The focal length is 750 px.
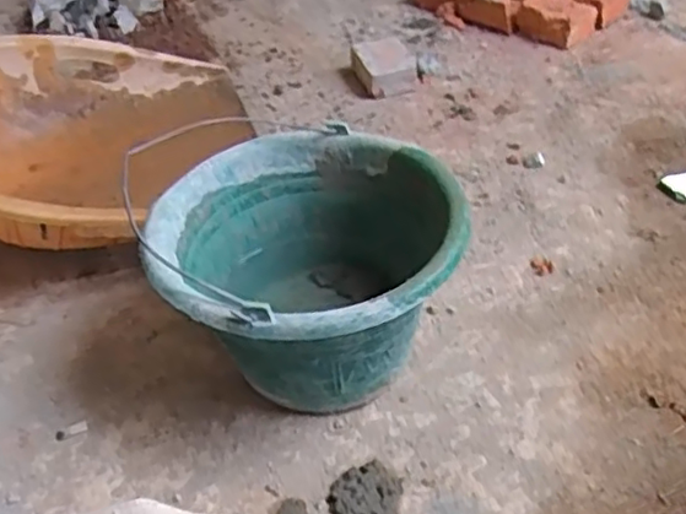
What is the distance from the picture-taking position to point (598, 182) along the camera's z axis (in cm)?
88.7

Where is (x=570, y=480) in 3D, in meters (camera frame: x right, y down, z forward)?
(0.186, 0.183, 0.615)

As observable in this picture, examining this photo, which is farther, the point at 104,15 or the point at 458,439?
the point at 104,15

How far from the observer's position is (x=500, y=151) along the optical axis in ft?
3.037

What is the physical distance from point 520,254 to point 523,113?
259 millimetres

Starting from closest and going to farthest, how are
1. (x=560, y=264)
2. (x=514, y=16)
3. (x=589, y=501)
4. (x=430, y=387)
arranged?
(x=589, y=501) < (x=430, y=387) < (x=560, y=264) < (x=514, y=16)

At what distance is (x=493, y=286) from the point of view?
0.773m

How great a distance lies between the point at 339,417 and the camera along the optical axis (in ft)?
2.183

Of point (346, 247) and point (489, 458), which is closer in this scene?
point (489, 458)

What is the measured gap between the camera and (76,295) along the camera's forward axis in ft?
2.605

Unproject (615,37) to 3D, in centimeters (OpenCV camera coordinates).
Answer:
(41.2, -33.3, 112.4)

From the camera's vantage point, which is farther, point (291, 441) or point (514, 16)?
point (514, 16)

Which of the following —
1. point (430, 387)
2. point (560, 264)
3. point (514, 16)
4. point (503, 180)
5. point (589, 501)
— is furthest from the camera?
point (514, 16)

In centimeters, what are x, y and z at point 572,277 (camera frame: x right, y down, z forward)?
(24.1, 2.2, 78.4)

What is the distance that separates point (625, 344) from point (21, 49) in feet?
2.568

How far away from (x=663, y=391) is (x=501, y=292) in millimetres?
180

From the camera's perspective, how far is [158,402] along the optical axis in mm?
690

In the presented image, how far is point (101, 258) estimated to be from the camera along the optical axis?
81.5cm

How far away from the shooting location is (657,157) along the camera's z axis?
0.915 metres

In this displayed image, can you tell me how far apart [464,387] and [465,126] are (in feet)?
1.353

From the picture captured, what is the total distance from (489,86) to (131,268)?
0.543 meters

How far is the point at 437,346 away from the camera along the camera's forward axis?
720mm

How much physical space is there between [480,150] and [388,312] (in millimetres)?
461
